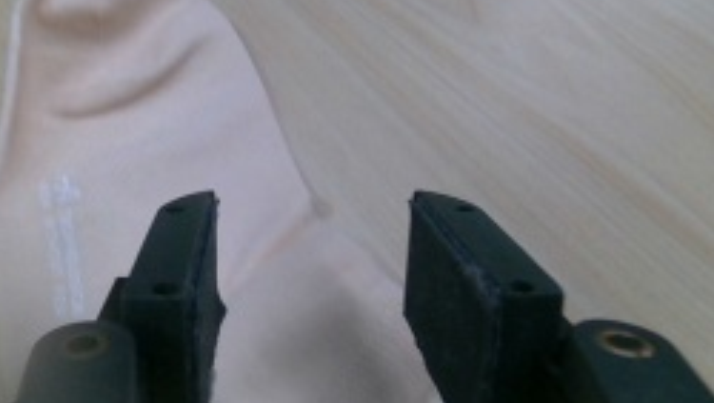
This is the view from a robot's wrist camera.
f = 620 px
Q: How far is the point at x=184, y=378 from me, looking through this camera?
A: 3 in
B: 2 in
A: A
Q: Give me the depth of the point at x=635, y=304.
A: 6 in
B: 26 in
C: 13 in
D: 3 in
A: A
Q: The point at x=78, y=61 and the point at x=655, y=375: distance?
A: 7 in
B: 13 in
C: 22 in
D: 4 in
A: A
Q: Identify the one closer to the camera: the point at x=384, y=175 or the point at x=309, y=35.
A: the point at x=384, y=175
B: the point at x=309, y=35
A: A
